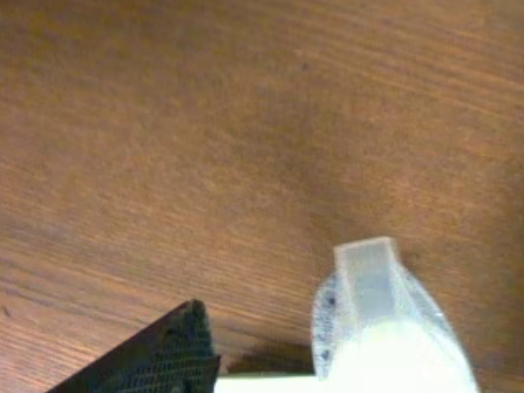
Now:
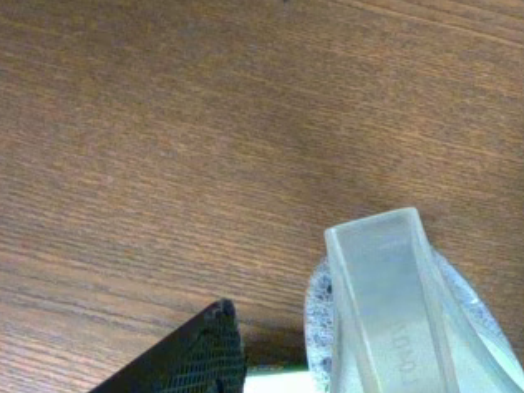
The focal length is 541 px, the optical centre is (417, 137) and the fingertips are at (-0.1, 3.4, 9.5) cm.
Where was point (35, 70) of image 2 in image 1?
[94, 115]
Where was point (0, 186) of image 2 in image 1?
[60, 211]
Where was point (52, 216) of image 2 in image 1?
[99, 238]
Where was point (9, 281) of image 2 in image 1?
[61, 290]
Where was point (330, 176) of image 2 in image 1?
[334, 216]
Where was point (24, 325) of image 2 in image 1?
[71, 329]
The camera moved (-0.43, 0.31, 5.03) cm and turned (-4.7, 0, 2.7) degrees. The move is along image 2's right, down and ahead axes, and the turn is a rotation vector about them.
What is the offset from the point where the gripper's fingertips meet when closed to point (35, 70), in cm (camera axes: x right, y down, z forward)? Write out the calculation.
Match in image 1: (94, 115)
Lens distortion: small
With the camera's turn undone = (94, 115) rotated by (4.7, 0, -2.7) degrees = (90, 86)
Shift in x = 90 - 35 = 55 px
Pixels from centre = 90 - 417 = -327 px
Depth = (focal length · move right - pixels from centre · move ahead) / shift = (541 · (-0.43) - (-327) · 5.03) / 55 = (-232.63 - (-1644.81)) / 55 = 1412.18 / 55 = 25.7 cm
Right of the camera ≈ -18.4 cm
Down from the camera ≈ -3.2 cm
From the fingertips = (right, down, depth) - fingertips = (-18.4, -3.2, 25.7) - (-0.1, 3.4, 9.5) = (-18.3, -6.6, 16.2) cm
Between the fingers? no
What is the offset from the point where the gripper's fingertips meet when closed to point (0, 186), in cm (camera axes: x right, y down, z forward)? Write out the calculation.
Match in image 1: (60, 211)
Lens distortion: small
With the camera's turn undone = (60, 211) rotated by (4.7, 0, -2.7) degrees = (66, 183)
Shift in x = 66 - 0 = 66 px
Pixels from centre = 66 - 417 = -351 px
Depth = (focal length · move right - pixels from centre · move ahead) / shift = (541 · (-0.43) - (-351) · 5.03) / 66 = (-232.63 - (-1765.53)) / 66 = 1532.9 / 66 = 23.2 cm
Right of the camera ≈ -18.1 cm
Down from the camera ≈ 2.1 cm
From the fingertips = (right, down, depth) - fingertips = (-18.1, 2.1, 23.2) - (-0.1, 3.4, 9.5) = (-18.0, -1.3, 13.7) cm
Between the fingers? no
